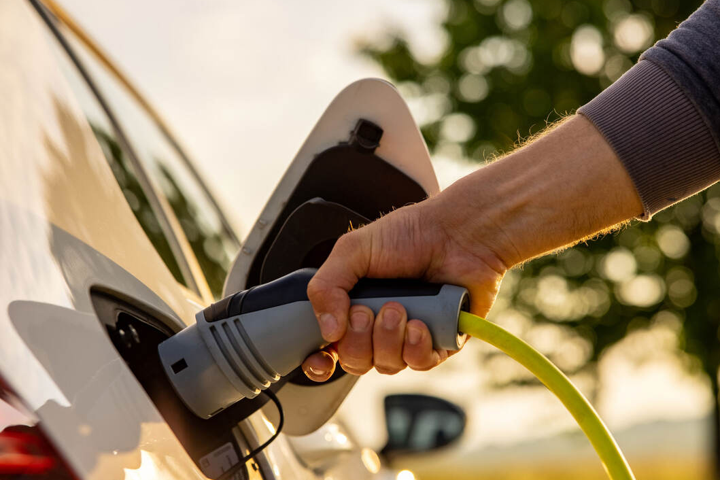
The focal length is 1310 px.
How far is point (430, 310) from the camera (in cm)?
81.5
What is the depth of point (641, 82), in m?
0.921
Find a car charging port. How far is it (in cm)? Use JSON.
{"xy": [182, 421], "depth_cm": 76.4}
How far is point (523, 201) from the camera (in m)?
0.913
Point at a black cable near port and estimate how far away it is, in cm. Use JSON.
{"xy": [260, 446], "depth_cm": 81.9}
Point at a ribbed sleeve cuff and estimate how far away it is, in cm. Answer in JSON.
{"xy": [656, 136], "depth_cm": 91.4}
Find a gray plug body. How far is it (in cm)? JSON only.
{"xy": [283, 334], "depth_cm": 78.4}
